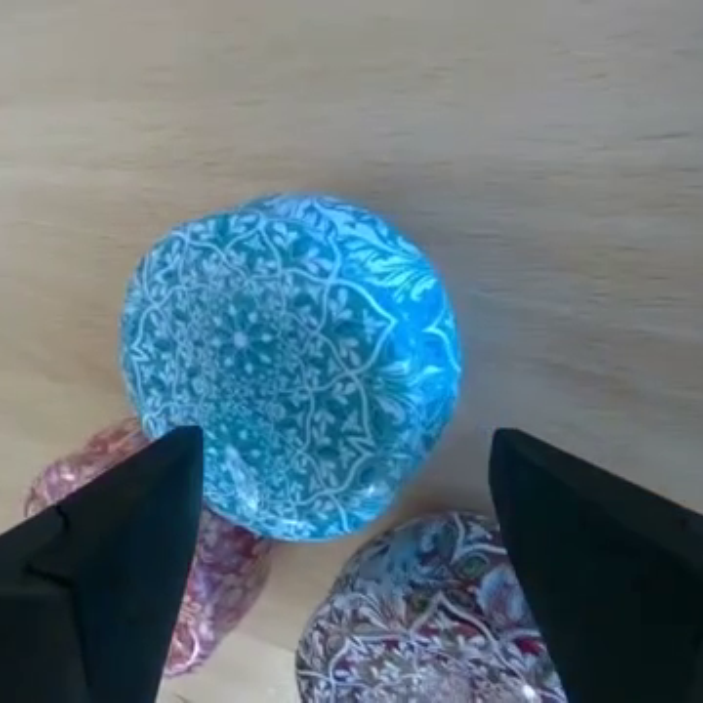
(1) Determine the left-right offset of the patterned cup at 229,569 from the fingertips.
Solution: In the left-right direction, the patterned cup at 229,569 is displaced from the claw by 2.6 cm left.
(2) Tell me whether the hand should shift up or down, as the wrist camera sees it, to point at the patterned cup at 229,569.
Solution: The gripper, to aim squarely at the patterned cup at 229,569, must move in the image down.
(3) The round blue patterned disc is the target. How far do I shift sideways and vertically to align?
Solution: Pointing the fingers straight at the round blue patterned disc calls for a shift of 1.1 cm left and 1.8 cm up.
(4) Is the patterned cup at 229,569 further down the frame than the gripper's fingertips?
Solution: Yes.
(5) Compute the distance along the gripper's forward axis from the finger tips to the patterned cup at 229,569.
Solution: The fingertips would draw level with the patterned cup at 229,569 after a forward move of 2.8 cm.
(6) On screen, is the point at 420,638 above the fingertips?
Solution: No.
